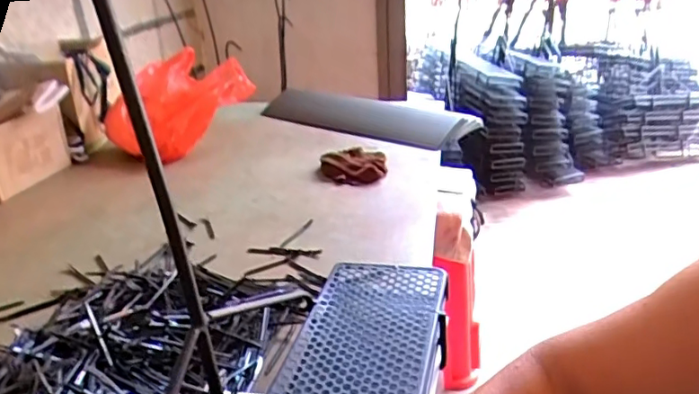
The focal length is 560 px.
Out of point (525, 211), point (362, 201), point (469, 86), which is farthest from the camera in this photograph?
point (525, 211)

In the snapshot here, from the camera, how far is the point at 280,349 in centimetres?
69.9

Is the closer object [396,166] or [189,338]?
[189,338]

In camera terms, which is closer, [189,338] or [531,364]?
[531,364]

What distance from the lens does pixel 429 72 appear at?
212.6 cm

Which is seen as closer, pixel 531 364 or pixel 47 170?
pixel 531 364

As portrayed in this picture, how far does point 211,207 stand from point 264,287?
11.66 inches

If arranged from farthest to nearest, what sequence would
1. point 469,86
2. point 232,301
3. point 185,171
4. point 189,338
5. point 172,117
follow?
point 469,86
point 172,117
point 185,171
point 232,301
point 189,338

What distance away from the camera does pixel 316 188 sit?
108.0cm

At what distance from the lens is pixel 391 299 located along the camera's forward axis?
66.8cm

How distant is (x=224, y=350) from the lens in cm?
67.0

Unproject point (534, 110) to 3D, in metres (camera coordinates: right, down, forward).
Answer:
(0.680, -0.319, 2.060)

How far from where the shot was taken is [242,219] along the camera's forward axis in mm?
1003

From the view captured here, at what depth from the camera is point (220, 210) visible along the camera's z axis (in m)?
1.026

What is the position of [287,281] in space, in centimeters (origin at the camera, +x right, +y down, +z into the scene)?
(-9.0, 12.3, 81.6)

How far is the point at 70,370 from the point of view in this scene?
1.829 ft

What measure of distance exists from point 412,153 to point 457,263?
26.3 centimetres

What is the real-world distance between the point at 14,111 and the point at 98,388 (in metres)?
0.768

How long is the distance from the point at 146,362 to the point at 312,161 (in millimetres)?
639

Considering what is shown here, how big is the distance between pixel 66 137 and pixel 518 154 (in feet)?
5.077

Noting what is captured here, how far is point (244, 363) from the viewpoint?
661mm

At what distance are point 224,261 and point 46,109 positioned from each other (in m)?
0.585

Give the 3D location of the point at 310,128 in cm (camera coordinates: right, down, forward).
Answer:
(-9.2, -16.1, 131.2)
